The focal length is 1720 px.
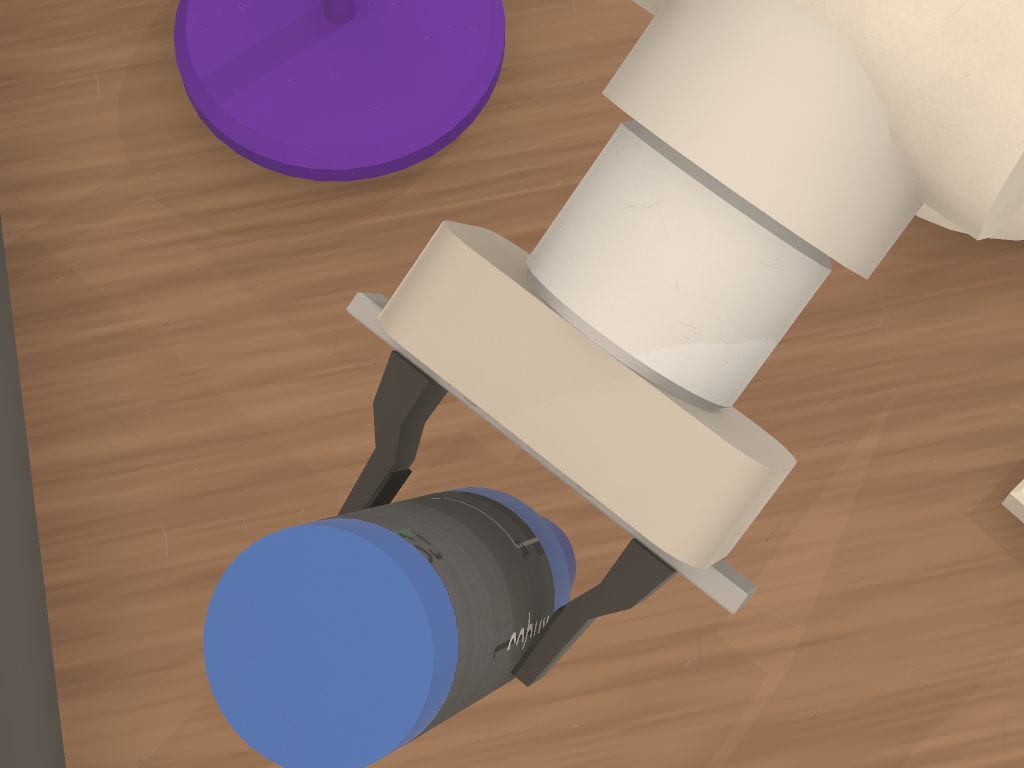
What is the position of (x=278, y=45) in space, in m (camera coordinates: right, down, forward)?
(-0.081, -0.118, 0.597)

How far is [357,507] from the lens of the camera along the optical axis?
1.383ft

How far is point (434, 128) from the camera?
1.924 ft

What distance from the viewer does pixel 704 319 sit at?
0.38 meters

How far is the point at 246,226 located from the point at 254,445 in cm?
8.1

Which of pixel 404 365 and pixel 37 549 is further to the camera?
pixel 37 549

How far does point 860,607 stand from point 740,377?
17.1cm

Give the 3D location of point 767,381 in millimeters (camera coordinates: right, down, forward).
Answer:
(84, -1, 566)

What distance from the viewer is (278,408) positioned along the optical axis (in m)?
0.56

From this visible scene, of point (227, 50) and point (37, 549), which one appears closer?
point (37, 549)

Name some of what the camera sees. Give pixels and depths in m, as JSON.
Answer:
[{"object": "bottle", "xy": [380, 623], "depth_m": 0.349}]

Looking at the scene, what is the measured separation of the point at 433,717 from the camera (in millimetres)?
360

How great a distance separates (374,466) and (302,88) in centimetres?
21.3

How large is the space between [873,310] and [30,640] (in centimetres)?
29.0

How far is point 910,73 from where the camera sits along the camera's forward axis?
348 millimetres

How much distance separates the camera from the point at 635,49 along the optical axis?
0.39 metres

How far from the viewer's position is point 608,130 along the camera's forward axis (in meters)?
0.60

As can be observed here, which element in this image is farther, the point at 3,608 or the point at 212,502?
the point at 212,502
